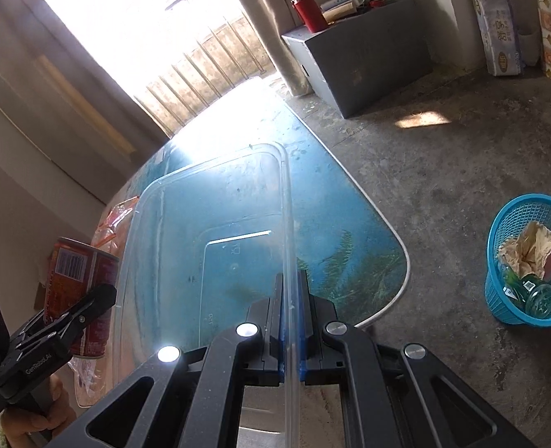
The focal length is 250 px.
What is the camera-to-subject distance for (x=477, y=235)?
1.671ft

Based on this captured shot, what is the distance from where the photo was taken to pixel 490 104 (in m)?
0.639

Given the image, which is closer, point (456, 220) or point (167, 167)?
point (167, 167)

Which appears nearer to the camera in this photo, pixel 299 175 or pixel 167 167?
pixel 299 175

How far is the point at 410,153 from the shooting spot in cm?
75.4

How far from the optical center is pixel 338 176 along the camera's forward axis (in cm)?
23.0

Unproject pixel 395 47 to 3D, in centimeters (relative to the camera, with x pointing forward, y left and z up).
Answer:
(78.4, -49.0, 74.1)

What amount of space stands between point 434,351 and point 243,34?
91.45 inches

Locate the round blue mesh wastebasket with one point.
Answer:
(539,260)

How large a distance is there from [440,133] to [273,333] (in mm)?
939

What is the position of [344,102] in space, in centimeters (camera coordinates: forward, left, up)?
(97.3, -29.3, 52.0)

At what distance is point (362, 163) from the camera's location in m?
0.849

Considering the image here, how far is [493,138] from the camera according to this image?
0.585 metres

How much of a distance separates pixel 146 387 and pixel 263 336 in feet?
0.143

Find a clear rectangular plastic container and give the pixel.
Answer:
(209, 243)

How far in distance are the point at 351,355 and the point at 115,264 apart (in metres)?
0.194

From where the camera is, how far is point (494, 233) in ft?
1.061

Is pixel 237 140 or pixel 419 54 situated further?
pixel 419 54

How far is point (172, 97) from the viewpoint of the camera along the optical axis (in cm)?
197.6
